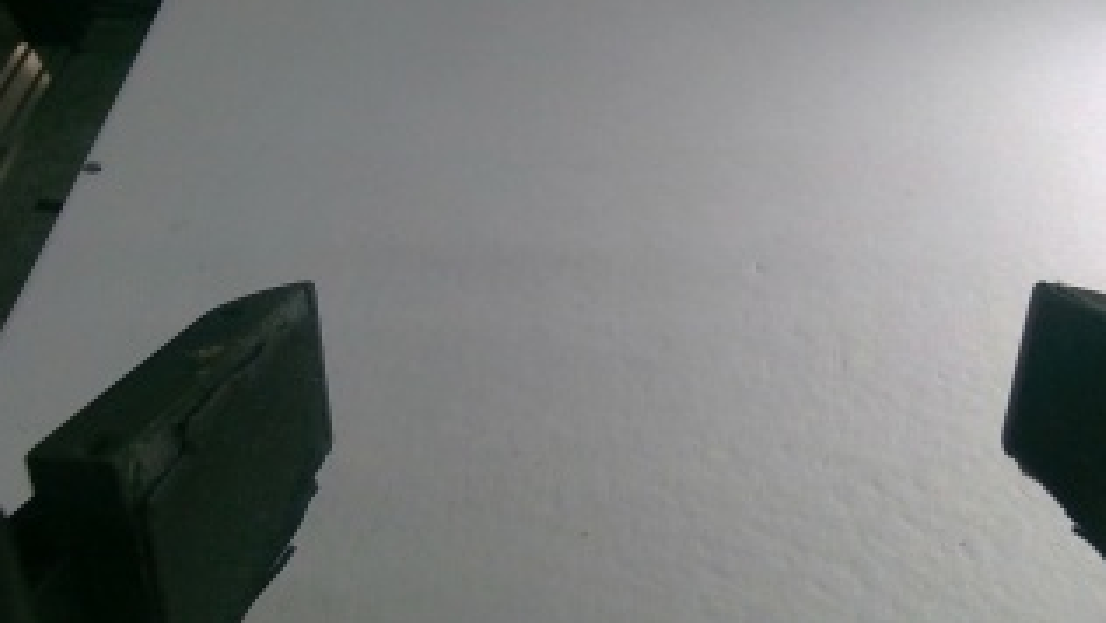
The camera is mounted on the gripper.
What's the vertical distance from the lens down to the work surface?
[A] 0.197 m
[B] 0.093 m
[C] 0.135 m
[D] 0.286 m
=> C
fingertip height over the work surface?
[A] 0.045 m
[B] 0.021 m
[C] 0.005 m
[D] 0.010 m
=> A
